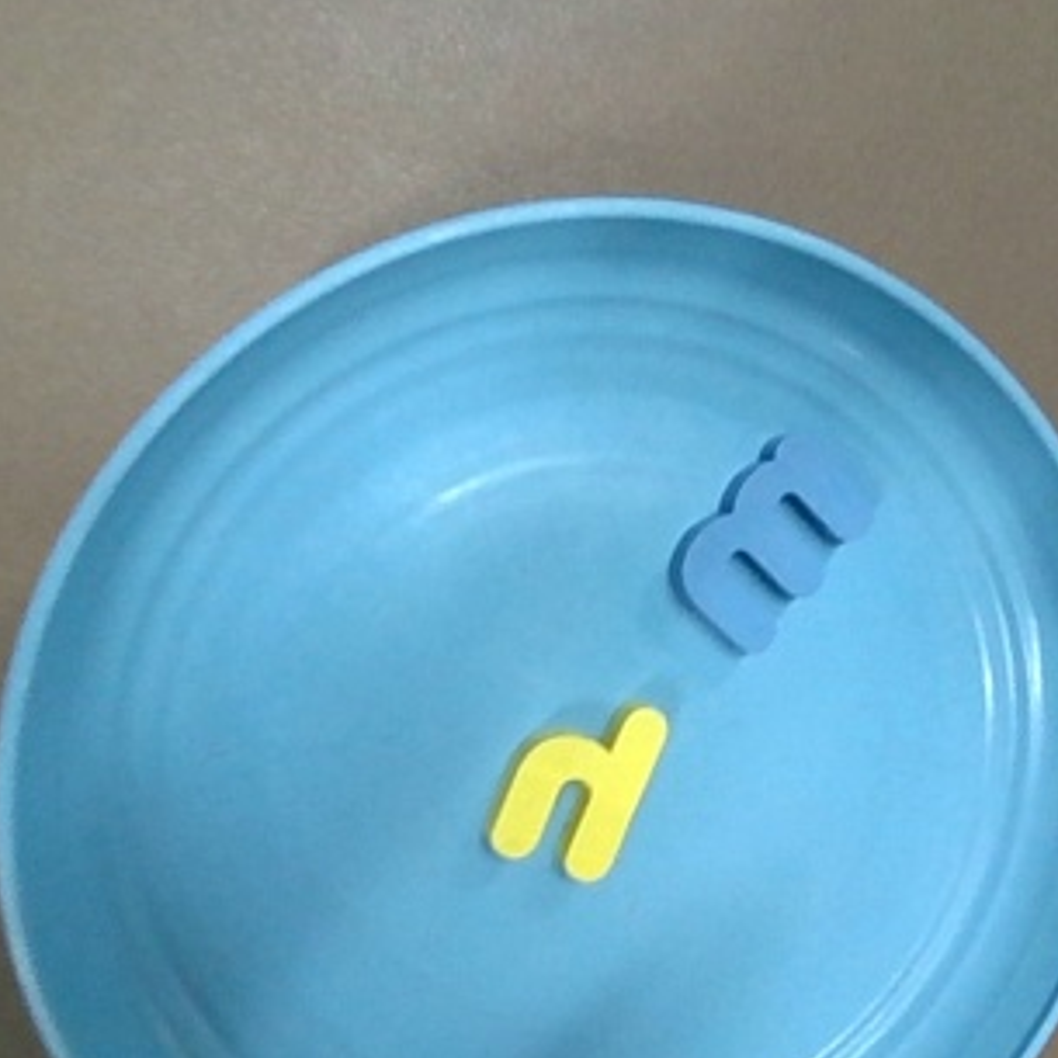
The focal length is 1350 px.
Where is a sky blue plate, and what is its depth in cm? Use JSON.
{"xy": [154, 587], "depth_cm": 21.0}
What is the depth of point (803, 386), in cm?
23.8
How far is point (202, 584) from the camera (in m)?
0.22
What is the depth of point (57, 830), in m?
0.21
